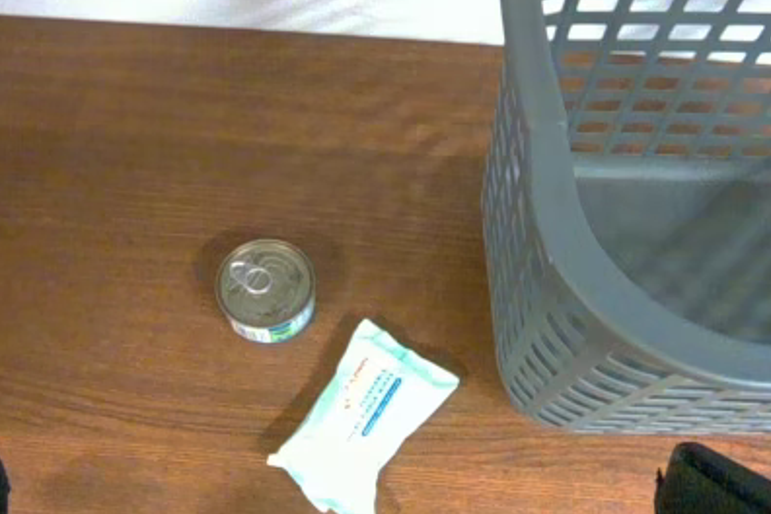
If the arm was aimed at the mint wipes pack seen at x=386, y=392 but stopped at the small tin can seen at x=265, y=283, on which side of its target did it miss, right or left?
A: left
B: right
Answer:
A
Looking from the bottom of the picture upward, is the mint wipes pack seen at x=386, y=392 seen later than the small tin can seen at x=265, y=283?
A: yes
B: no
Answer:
B
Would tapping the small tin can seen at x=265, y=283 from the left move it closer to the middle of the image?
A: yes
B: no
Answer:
A
